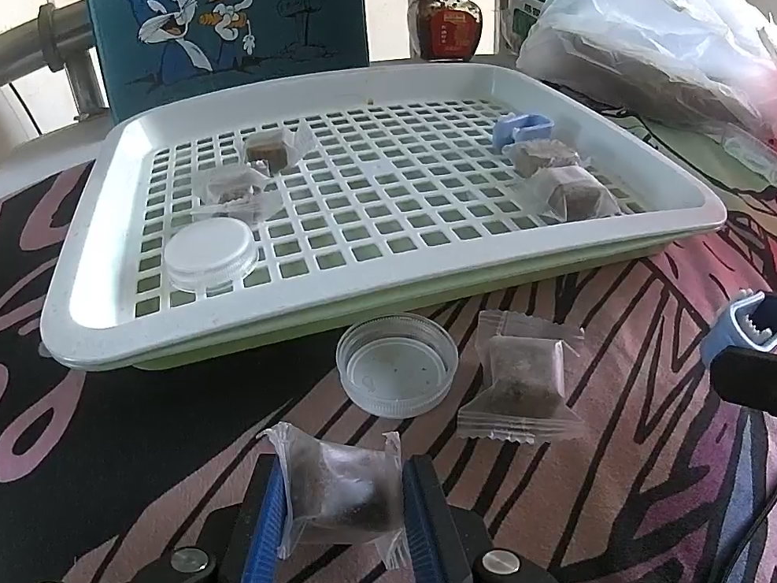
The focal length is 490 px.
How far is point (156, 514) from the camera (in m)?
0.136
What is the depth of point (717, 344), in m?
0.120
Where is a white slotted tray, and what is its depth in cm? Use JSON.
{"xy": [405, 212], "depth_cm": 22.1}
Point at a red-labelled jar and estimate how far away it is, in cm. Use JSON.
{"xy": [444, 16], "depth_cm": 44.3}
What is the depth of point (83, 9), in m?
0.357
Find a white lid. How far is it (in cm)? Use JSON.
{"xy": [208, 254], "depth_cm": 18.8}
